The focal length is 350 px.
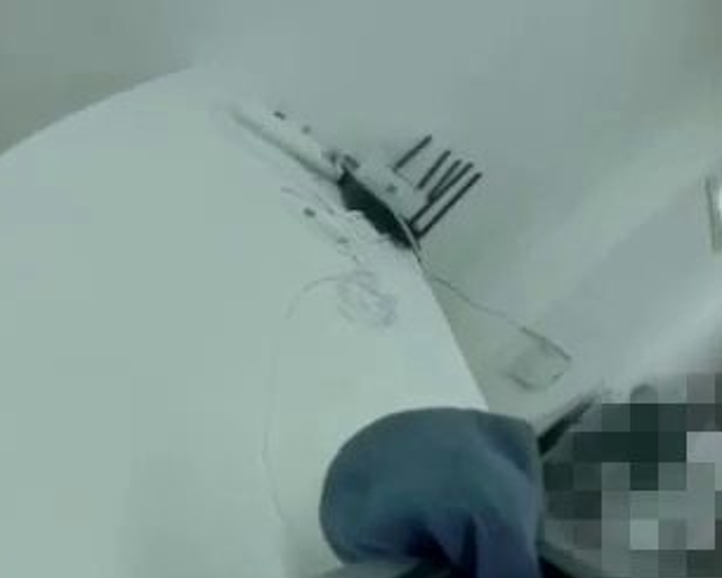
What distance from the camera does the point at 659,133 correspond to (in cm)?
85.4

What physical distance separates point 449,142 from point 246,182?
58.3cm

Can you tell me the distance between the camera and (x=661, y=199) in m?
0.845

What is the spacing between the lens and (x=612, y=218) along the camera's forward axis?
0.950 m

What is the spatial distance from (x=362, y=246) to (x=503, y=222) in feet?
2.002

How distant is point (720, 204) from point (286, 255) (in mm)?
1390

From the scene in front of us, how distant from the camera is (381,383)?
36.6cm

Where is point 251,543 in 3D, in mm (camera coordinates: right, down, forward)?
(-69, 133, 170)

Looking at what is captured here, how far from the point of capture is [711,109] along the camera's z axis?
0.778 metres

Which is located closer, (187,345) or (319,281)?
(187,345)

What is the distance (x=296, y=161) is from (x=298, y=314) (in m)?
0.452

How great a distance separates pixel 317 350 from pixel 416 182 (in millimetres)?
713

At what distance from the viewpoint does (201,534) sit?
0.161 m

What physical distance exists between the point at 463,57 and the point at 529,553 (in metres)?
0.953

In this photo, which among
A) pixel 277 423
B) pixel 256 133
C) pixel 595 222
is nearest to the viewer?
pixel 277 423

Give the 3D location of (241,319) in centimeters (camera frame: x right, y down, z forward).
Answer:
(-10.0, 2.3, 30.9)

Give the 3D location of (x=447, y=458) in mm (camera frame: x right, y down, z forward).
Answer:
(22, 48, 90)

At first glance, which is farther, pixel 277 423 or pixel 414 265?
pixel 414 265

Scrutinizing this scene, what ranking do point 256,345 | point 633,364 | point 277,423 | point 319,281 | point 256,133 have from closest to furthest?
point 277,423 → point 256,345 → point 319,281 → point 256,133 → point 633,364

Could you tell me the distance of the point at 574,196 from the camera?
0.994 m

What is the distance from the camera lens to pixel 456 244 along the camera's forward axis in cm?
105.8

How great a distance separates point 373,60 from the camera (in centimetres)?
77.5

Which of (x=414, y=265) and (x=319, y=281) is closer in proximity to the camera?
(x=319, y=281)
